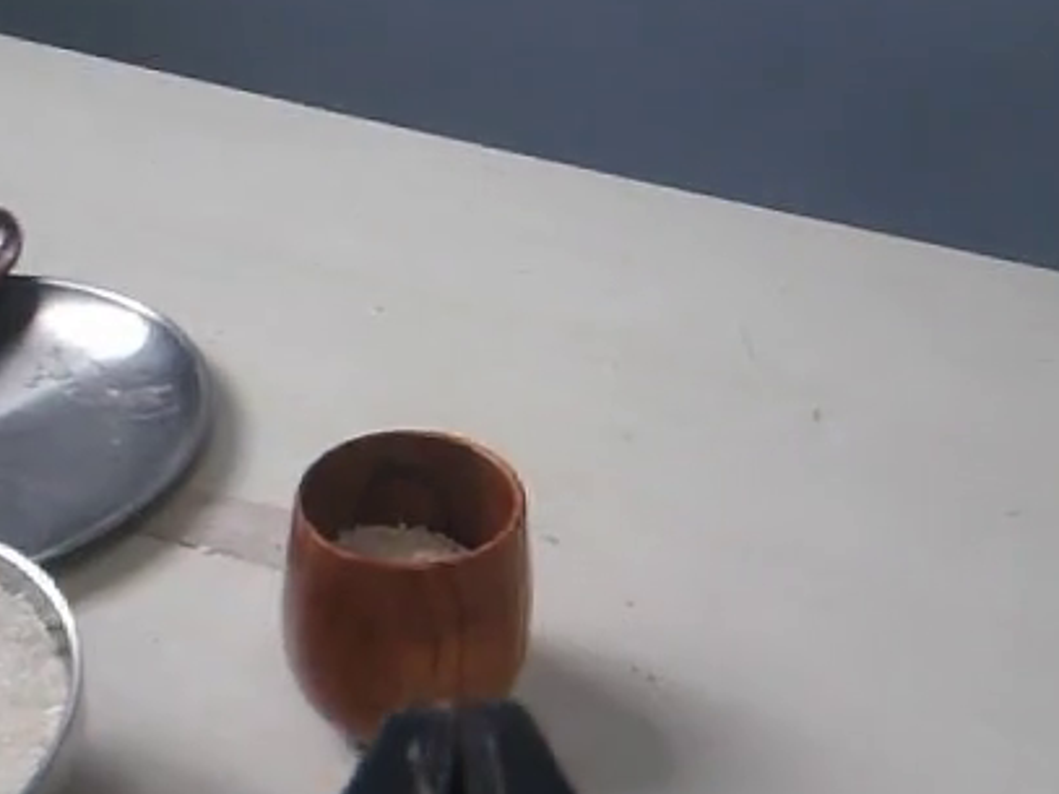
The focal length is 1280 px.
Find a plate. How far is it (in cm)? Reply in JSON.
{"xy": [50, 412], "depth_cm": 52.0}
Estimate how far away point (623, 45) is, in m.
0.893
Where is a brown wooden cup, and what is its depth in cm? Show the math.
Location: (386, 633)
Opposite edges: (284, 588), (529, 588)
Span in the image = 529 - 284 = 245 px
Actual span: about 6.9 cm
Depth = focal length * actual span / span in the image = 1280 * 6.9 / 245 = 36.0 cm
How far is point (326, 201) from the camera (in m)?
0.685
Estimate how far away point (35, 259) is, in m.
0.623
